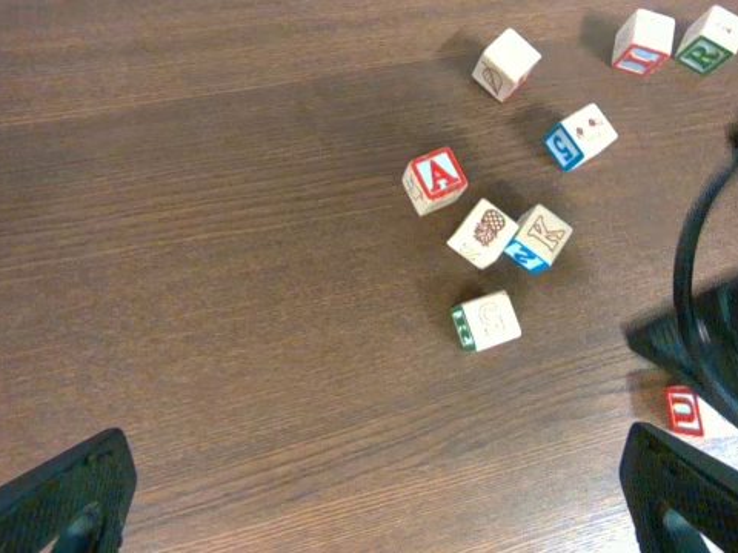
### From the camera's viewpoint, is pixel (113,304) closer in than pixel (525,86)?
Yes

### Pixel (565,338) — depth?
The range from the camera to pixel (565,338) is 33.7 centimeters.

### Distance of pixel (111,109) from the lens?
Pixel (111,109) is at a depth of 34.0 centimeters.

